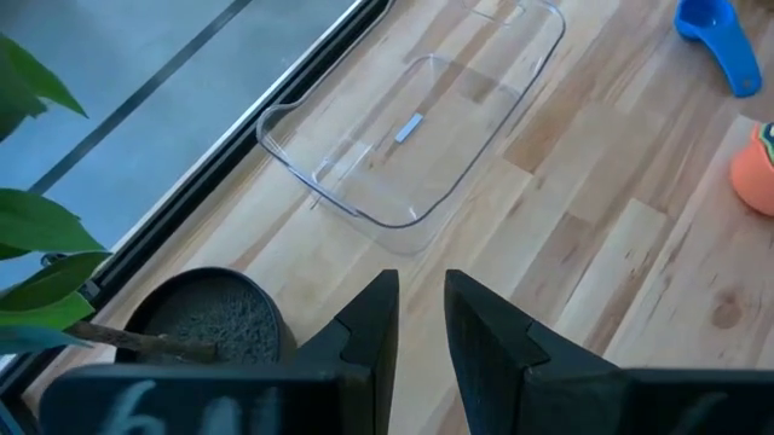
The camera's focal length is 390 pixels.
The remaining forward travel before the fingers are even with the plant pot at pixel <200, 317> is 154 millimetres.
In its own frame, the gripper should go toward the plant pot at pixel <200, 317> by 154 millimetres to the left and 113 millimetres down.
